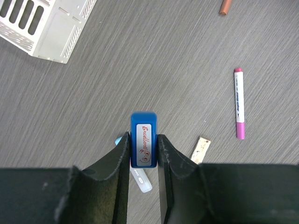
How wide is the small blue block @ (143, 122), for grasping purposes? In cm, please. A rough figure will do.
2 centimetres
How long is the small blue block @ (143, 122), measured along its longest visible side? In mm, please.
41 millimetres
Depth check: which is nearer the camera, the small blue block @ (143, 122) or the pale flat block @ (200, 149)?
the small blue block
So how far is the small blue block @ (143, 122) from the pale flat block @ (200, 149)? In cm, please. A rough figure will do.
23 centimetres
